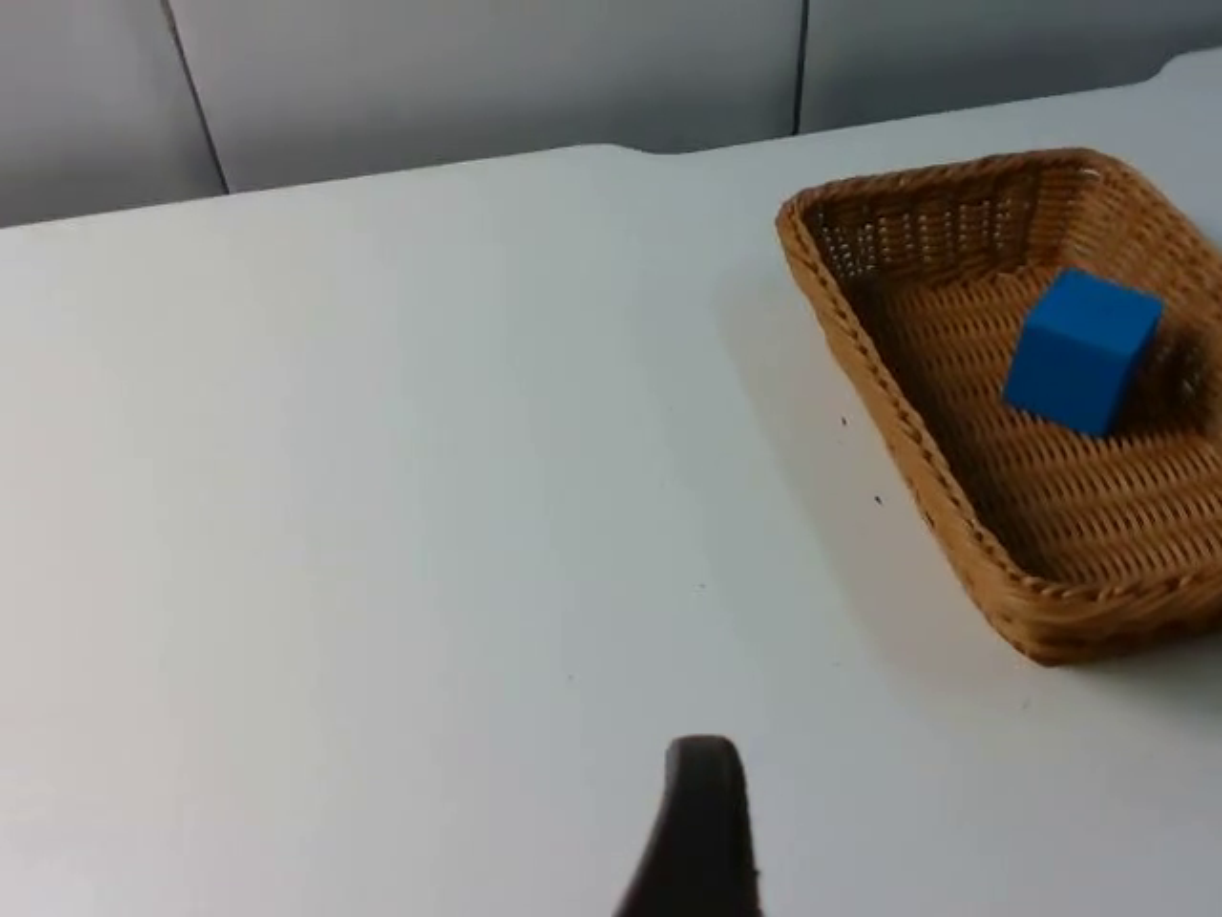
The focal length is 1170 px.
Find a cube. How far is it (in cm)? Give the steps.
Position in the image: (1081, 350)
Opposite edges: (1053, 420), (1107, 281)
Apparent size = √((1107 - 1053)² + (420 - 281)²) = 149 px
True size ≈ 6.9 cm
Depth = focal length · true size / apparent size = 1170 · 6.9 / 149 = 54.2 cm
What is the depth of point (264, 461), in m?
0.587
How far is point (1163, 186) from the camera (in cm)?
73.0
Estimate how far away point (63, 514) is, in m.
0.565
